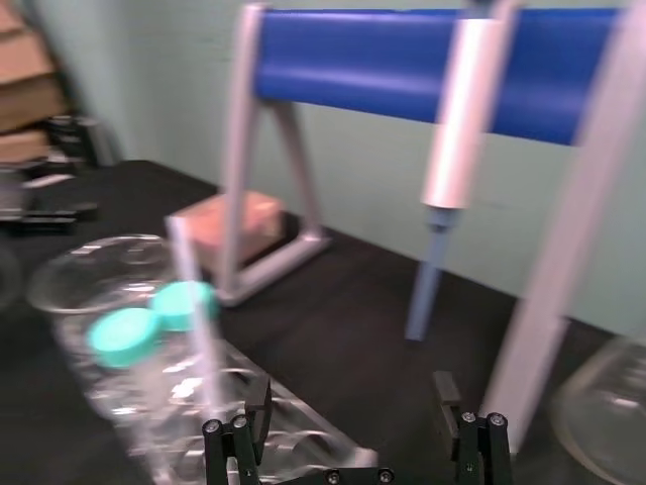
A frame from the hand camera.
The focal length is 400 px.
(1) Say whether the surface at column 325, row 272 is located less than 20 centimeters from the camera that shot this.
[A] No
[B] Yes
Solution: [A]
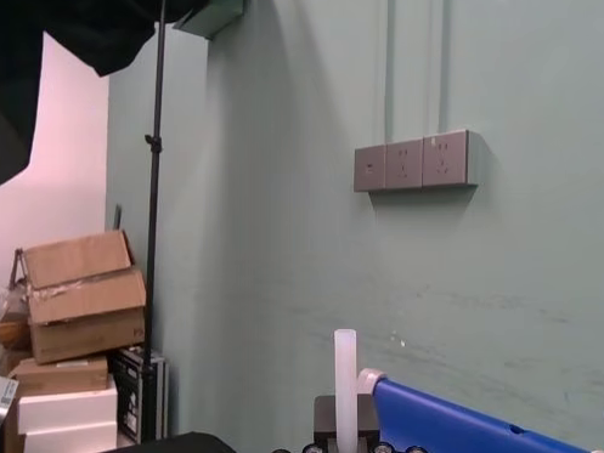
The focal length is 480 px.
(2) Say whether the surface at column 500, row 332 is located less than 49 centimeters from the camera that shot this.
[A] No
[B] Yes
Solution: [A]
